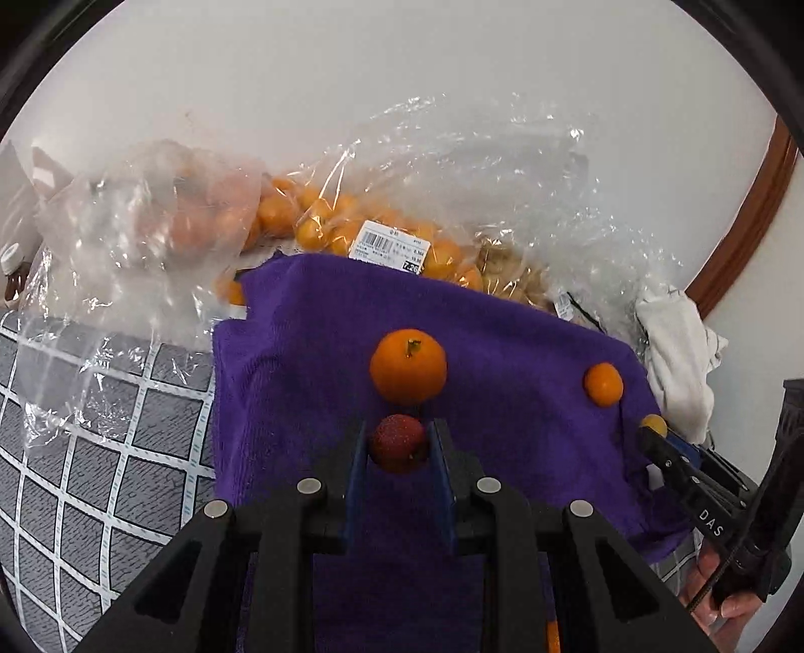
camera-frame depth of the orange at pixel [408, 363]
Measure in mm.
It's 155 mm away.
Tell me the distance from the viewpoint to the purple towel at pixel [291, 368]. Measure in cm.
About 13.5 cm.
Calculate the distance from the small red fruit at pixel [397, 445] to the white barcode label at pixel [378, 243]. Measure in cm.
~17.0 cm
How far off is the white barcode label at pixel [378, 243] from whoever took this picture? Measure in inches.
9.2 in.
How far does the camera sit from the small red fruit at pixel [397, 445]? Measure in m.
Roughly 0.114 m.
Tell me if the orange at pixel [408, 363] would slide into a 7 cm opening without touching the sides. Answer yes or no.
Yes.
